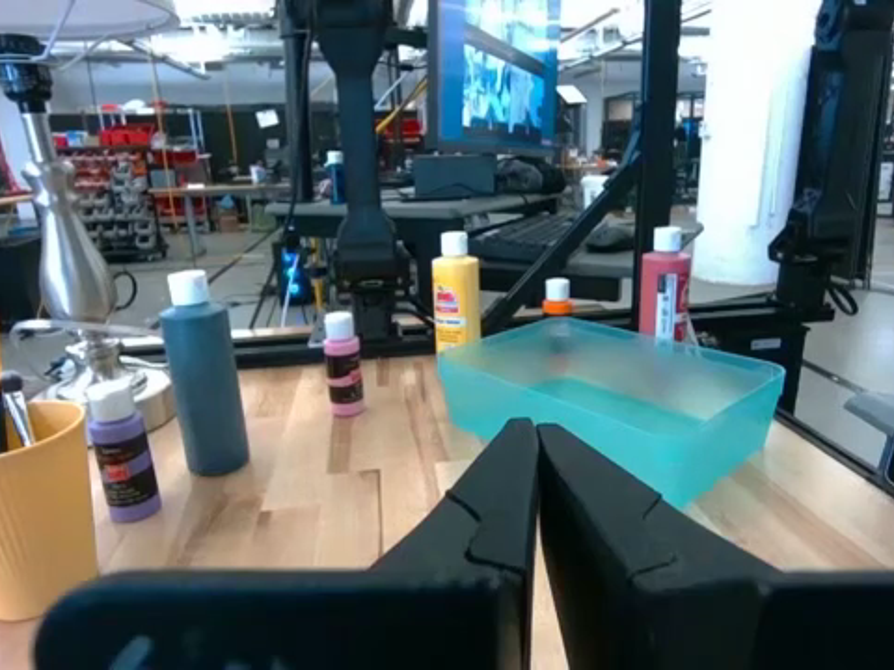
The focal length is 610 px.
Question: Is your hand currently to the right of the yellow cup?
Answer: yep

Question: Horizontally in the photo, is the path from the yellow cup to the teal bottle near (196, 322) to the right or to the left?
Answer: right

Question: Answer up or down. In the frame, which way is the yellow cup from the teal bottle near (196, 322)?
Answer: down

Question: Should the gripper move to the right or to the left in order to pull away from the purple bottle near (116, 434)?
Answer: right

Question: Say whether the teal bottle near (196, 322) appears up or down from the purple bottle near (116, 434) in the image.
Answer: up

